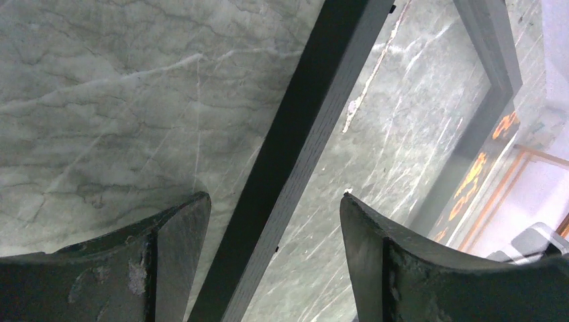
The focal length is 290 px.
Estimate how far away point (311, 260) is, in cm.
26.5
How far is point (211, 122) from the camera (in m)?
0.13
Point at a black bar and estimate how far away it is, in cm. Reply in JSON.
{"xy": [350, 20], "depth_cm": 14.3}
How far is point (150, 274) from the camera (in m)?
0.09
